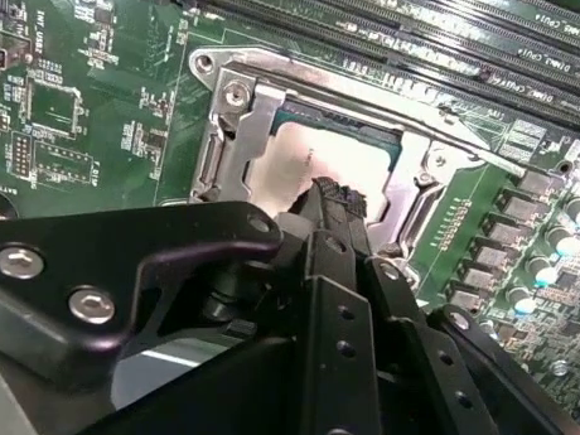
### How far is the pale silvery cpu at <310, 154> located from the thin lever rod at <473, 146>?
Around 55 mm.

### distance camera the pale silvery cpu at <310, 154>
That's 164 mm.

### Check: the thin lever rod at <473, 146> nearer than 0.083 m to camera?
nope

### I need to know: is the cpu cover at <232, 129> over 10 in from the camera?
nope

